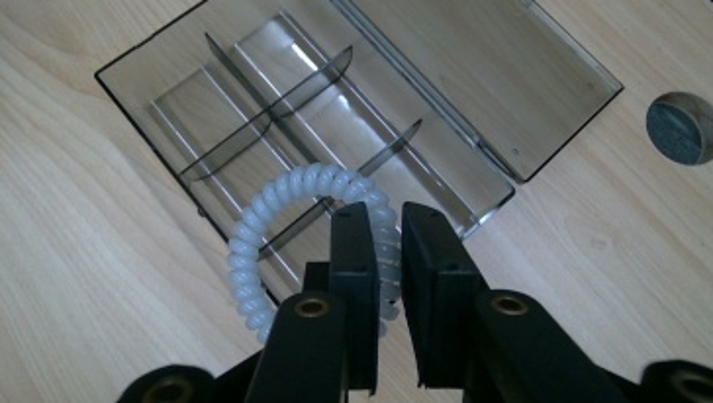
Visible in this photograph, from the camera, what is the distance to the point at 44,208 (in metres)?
0.238

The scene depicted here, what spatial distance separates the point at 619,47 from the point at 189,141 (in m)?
0.283

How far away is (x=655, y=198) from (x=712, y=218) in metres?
0.036

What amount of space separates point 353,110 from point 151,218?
0.134 meters

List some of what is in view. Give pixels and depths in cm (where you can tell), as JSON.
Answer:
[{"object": "ring", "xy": [271, 202]}, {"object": "box", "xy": [130, 81], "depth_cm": 25.8}, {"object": "lid", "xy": [480, 51], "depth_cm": 27.7}]

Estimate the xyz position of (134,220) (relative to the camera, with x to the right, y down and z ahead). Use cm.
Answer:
(-12.7, 1.1, 23.9)

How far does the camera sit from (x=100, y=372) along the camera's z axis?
0.220 meters

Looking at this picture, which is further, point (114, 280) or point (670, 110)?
point (670, 110)

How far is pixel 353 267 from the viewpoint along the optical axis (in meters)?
0.076

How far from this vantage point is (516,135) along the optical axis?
265 mm

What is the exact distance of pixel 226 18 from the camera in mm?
256

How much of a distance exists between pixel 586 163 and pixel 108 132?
29.0cm

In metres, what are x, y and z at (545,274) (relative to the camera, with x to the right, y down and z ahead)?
(0.109, 0.042, 0.246)

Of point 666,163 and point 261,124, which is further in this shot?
point 666,163

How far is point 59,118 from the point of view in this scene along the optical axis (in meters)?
0.251

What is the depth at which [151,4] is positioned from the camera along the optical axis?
27.2cm

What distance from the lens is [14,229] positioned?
234mm

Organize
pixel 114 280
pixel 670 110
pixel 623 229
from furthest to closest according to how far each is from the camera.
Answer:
pixel 670 110
pixel 623 229
pixel 114 280
